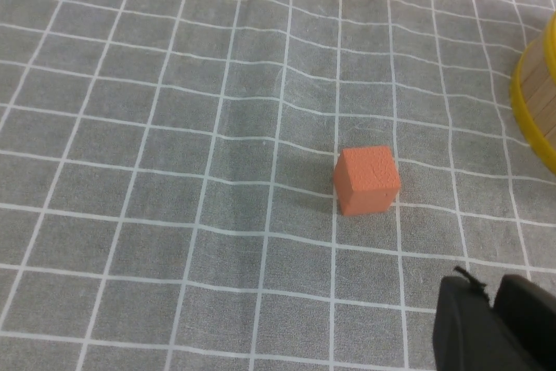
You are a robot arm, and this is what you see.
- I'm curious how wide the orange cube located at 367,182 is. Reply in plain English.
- I'd say 4.7cm.
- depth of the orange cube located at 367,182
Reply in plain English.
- I'd estimate 31.6cm.
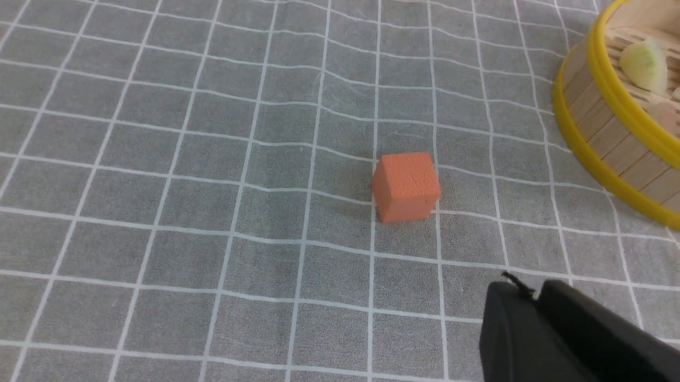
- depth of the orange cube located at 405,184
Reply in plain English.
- I'd estimate 31.8cm.
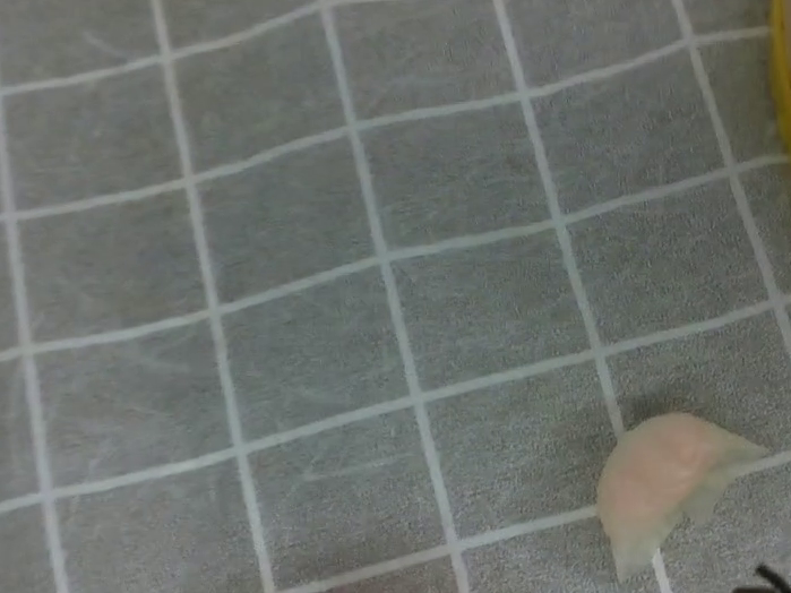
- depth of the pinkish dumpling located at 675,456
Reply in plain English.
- I'd estimate 25.2cm.
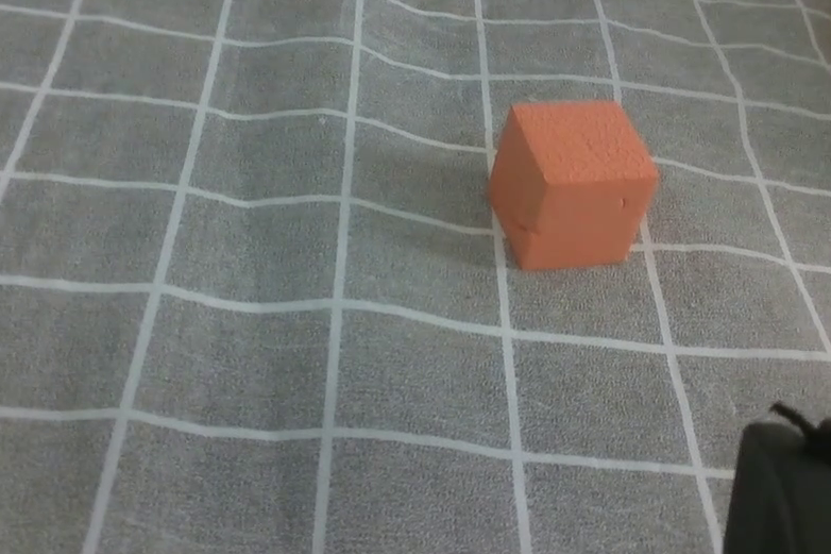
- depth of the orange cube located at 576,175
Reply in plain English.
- I'd estimate 26.5cm.
